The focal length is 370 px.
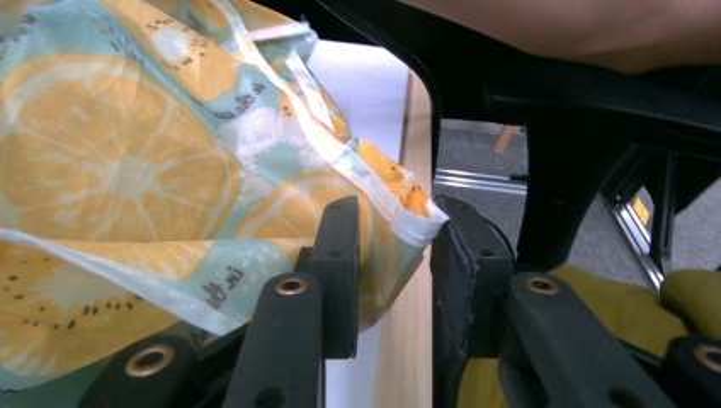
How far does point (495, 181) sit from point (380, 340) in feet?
4.351

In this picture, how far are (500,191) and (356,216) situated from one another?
4.487 ft

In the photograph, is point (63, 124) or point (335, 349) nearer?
point (335, 349)

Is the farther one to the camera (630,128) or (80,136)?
(630,128)

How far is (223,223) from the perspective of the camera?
0.412 ft

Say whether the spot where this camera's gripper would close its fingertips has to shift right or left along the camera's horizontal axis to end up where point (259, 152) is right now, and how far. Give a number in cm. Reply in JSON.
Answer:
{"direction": "left", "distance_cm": 4.7}

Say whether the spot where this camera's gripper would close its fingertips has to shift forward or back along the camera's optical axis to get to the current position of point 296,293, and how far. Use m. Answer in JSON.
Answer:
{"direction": "back", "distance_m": 0.045}

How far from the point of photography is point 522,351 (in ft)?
0.219

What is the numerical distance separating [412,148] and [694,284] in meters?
0.233

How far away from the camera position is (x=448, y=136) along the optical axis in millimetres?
1589

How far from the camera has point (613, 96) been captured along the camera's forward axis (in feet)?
1.058

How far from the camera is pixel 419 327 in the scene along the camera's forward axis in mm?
192

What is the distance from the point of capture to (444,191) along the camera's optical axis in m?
1.341

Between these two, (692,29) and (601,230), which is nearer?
(692,29)

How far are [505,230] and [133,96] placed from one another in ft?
4.079

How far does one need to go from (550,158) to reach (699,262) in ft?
3.845

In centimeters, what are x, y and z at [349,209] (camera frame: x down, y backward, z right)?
(0.1, -9.9, -0.3)

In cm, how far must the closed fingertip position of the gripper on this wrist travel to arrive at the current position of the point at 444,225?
2.3

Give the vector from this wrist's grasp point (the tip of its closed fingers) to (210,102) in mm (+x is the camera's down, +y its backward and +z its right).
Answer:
(-46, -26, -67)

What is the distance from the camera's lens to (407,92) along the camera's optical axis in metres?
0.354

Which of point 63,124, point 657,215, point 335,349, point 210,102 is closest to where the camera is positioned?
point 335,349

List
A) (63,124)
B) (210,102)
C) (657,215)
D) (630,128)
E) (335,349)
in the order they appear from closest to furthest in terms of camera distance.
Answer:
1. (335,349)
2. (63,124)
3. (210,102)
4. (630,128)
5. (657,215)

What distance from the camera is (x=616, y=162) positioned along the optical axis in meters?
0.377

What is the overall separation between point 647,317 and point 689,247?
4.122 ft

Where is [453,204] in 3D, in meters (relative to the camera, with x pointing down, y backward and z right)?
(0.000, -0.103, 0.026)

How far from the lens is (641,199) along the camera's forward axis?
4.165 ft

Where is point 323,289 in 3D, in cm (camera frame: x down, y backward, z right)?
(1.7, -7.5, -0.8)
